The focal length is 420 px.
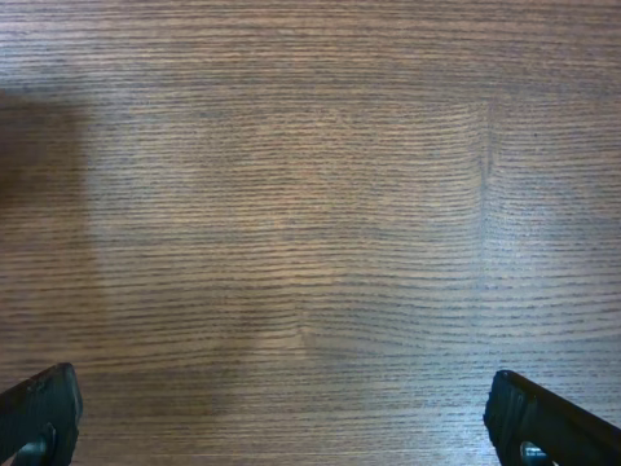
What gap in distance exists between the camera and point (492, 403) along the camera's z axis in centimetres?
9.6

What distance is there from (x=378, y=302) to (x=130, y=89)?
130 millimetres

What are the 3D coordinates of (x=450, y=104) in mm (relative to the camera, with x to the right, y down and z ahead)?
(56, -52, 171)

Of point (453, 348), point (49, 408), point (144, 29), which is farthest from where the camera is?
point (453, 348)

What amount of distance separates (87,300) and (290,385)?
8.9cm

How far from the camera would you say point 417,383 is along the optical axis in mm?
178

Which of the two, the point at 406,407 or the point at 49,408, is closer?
the point at 49,408

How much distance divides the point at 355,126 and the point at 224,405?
0.413 ft

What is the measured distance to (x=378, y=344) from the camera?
0.576 ft

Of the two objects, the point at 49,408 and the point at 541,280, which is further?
the point at 541,280

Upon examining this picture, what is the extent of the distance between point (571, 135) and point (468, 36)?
0.192 feet

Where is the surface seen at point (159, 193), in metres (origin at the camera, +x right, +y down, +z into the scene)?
(-0.060, -0.016, 0.163)

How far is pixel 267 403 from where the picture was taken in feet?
0.568

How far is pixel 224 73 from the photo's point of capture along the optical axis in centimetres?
16.2

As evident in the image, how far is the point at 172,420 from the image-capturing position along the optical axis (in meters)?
0.170

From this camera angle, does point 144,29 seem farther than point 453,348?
No

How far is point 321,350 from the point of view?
0.570 feet

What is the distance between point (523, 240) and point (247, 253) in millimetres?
114

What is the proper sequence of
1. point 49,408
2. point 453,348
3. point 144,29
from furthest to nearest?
point 453,348, point 144,29, point 49,408

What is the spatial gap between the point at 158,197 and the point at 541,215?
157 mm

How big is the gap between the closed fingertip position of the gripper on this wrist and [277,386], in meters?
0.084

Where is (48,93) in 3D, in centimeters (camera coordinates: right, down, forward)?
(-10.2, -5.4, 15.7)

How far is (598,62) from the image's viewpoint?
0.575 feet

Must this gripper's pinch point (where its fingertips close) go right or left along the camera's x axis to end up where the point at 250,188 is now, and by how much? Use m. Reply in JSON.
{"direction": "left", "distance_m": 0.019}

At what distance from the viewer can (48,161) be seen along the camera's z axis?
159 mm

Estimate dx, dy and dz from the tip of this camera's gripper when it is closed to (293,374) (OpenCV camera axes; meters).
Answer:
(-0.003, 0.024, 0.079)

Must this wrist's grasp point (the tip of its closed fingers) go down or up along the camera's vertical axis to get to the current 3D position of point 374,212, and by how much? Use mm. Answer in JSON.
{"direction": "up", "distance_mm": 43}
